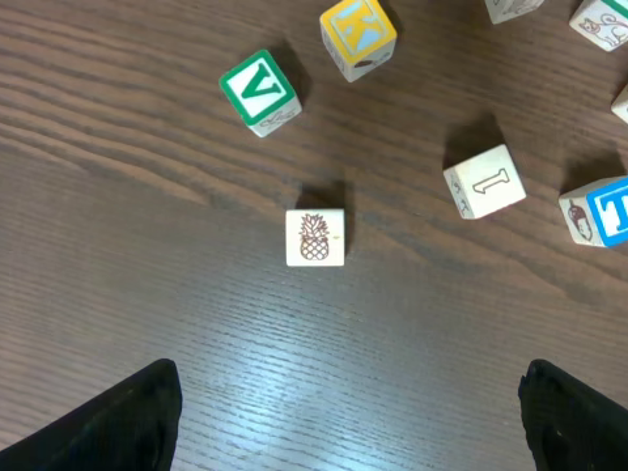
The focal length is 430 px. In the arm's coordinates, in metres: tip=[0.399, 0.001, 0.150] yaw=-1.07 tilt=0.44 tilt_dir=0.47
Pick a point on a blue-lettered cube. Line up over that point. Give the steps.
Blue-lettered cube: at (607, 208)
Going straight down, the gripper lands at: (340, 288)
Offset right in the image ~ 0.138 m
Offset up in the image ~ 0.046 m
Image right, in the arm's axes = (cos(yaw), sin(yaw)) = (cos(-1.07), sin(-1.07)) = (0.480, -0.877)
Image up, in the arm's axes = (-sin(yaw), cos(yaw)) = (0.877, 0.480)
Move = offset right * image right + offset up * image up = 0.138 * (0.480, -0.877) + 0.046 * (0.877, 0.480) = (0.107, -0.099) m
New position = tip + move = (0.399, 0.001) + (0.107, -0.099) = (0.506, -0.098) m
Distance to move = sqrt(0.107**2 + (-0.099)**2) = 0.146 m
Lined up before moving (within 0.02 m)? 0.146 >= 0.02, so no
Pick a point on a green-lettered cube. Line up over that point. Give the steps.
Green-lettered cube: at (255, 85)
Going straight down, the gripper lands at: (340, 288)
Offset right in the image ~ -0.045 m
Offset up in the image ~ 0.108 m
Image right, in the arm's axes = (cos(yaw), sin(yaw)) = (cos(-1.07), sin(-1.07)) = (0.480, -0.877)
Image up, in the arm's axes = (-sin(yaw), cos(yaw)) = (0.877, 0.480)
Move = offset right * image right + offset up * image up = -0.045 * (0.480, -0.877) + 0.108 * (0.877, 0.480) = (0.073, 0.091) m
New position = tip + move = (0.399, 0.001) + (0.073, 0.091) = (0.472, 0.092) m
Distance to move = sqrt(0.073**2 + 0.091**2) = 0.117 m
Lined up before moving (within 0.02 m)? 0.117 >= 0.02, so no
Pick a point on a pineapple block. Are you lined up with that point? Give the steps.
Pineapple block: at (313, 224)
Going straight down, the gripper lands at: (340, 288)
Offset right in the image ~ -0.015 m
Offset up in the image ~ 0.037 m
Image right, in the arm's axes = (cos(yaw), sin(yaw)) = (cos(-1.07), sin(-1.07)) = (0.480, -0.877)
Image up, in the arm's axes = (-sin(yaw), cos(yaw)) = (0.877, 0.480)
Move = offset right * image right + offset up * image up = -0.015 * (0.480, -0.877) + 0.037 * (0.877, 0.480) = (0.025, 0.031) m
New position = tip + move = (0.399, 0.001) + (0.025, 0.031) = (0.424, 0.032) m
Distance to move = sqrt(0.025**2 + 0.031**2) = 0.040 m
Lined up (within 0.02 m)? 0.040 >= 0.02, so no
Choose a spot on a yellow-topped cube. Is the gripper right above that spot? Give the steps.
Yellow-topped cube: at (357, 28)
Going straight down, the gripper lands at: (340, 288)
Offset right in the image ~ 0.007 m
Offset up in the image ~ 0.138 m
Image right, in the arm's axes = (cos(yaw), sin(yaw)) = (cos(-1.07), sin(-1.07)) = (0.480, -0.877)
Image up, in the arm's axes = (-sin(yaw), cos(yaw)) = (0.877, 0.480)
Move = offset right * image right + offset up * image up = 0.007 * (0.480, -0.877) + 0.138 * (0.877, 0.480) = (0.124, 0.060) m
New position = tip + move = (0.399, 0.001) + (0.124, 0.060) = (0.523, 0.061) m
Distance to move = sqrt(0.124**2 + 0.060**2) = 0.138 m
Lined up (within 0.02 m)? 0.138 >= 0.02, so no
